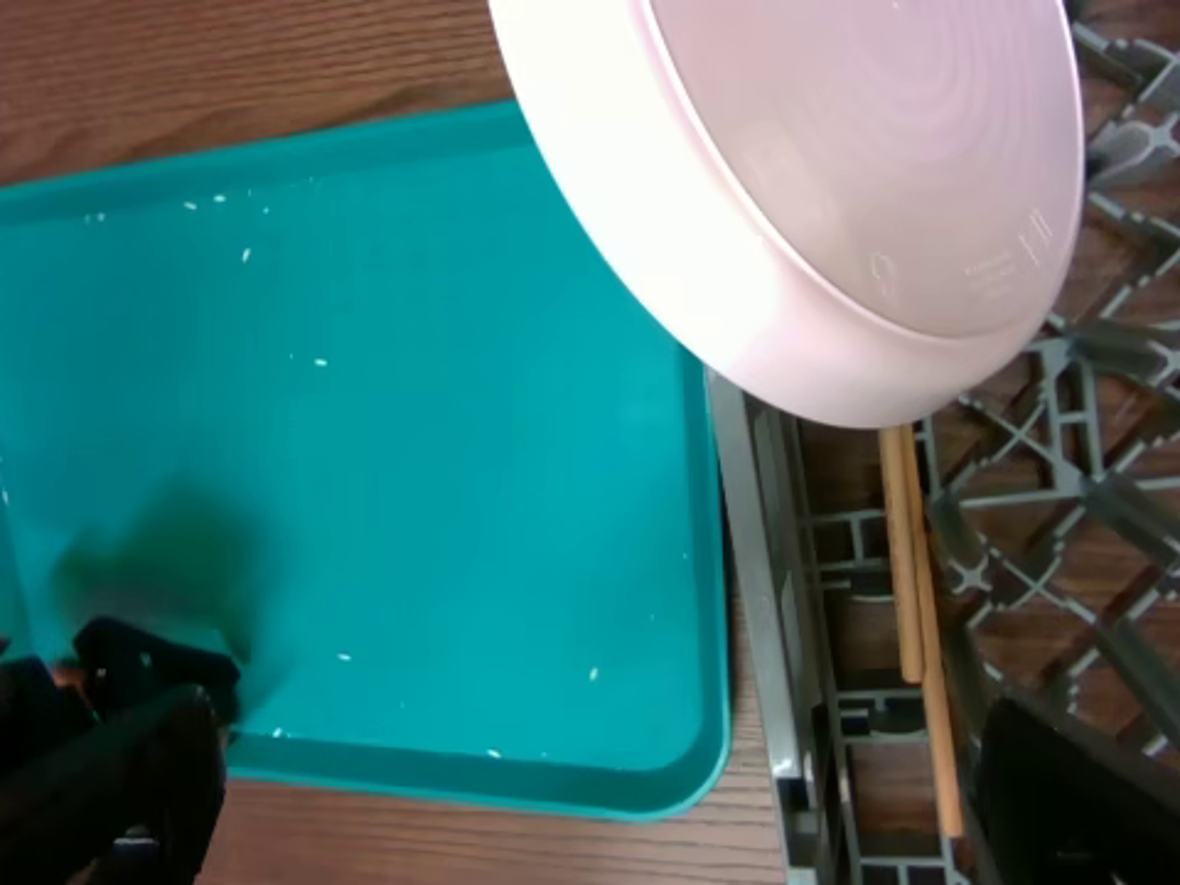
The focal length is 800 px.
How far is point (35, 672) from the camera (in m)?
0.318
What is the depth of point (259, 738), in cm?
41.4
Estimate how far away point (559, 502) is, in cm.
34.4
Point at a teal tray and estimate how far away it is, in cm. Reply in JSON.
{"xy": [323, 404], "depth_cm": 37.0}
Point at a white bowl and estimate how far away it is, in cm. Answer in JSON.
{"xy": [814, 151], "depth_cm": 15.0}
